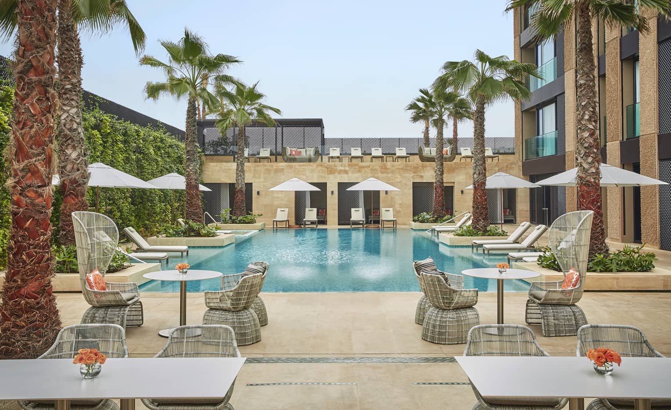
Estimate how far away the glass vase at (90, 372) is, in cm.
238.9
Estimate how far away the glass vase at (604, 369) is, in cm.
240.2
